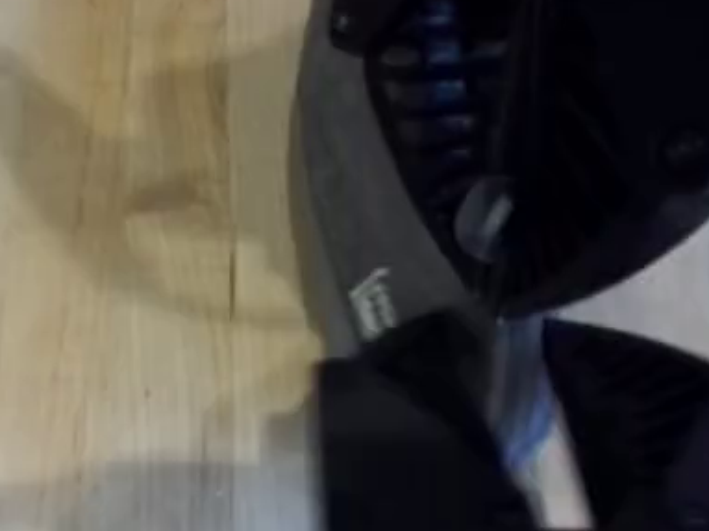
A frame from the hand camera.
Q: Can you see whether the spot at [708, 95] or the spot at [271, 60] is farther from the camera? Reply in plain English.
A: For the spot at [708, 95] versus the spot at [271, 60], the deeper object is the spot at [271, 60].
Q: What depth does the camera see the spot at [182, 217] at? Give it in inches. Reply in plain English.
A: Looking through the camera, the spot at [182, 217] is about 12 inches away.
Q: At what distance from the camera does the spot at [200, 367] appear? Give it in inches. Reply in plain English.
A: The z-distance from the camera to the spot at [200, 367] is 11 inches.
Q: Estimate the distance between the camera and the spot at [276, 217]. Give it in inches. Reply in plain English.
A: The spot at [276, 217] is at a depth of 12 inches.
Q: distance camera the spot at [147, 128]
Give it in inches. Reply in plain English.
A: Relative to the camera, the spot at [147, 128] sits at a depth of 12 inches.
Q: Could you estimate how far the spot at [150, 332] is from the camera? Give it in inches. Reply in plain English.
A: The spot at [150, 332] is at a depth of 11 inches.
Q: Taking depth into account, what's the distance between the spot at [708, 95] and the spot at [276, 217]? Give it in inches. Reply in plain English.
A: A string stretched from the spot at [708, 95] to the spot at [276, 217] would measure 9 inches.
